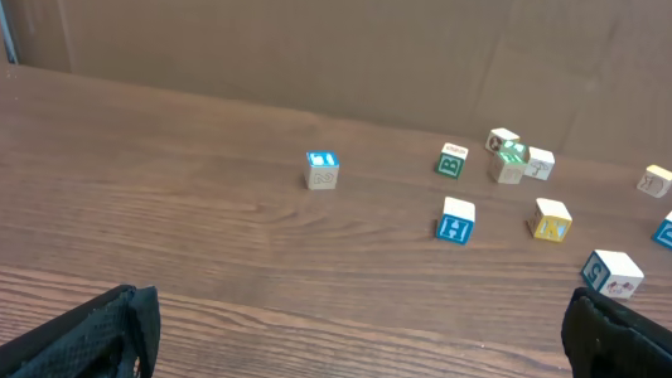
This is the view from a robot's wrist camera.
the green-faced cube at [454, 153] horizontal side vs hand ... Right
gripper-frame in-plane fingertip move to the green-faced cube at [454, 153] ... 13.3 cm to the right and 13.4 cm down
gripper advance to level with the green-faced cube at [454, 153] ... 38.6 cm
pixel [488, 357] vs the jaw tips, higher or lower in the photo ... Lower
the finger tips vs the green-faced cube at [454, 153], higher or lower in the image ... Lower
